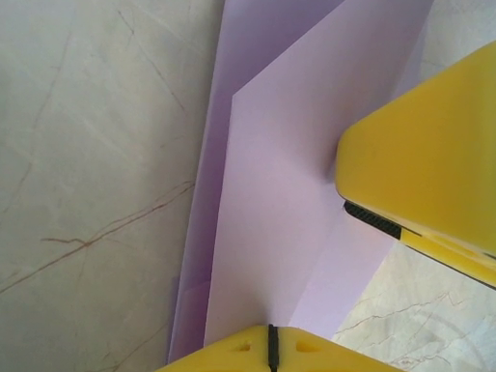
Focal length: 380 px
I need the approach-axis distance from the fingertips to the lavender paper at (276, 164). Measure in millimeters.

approximately 29 millimeters

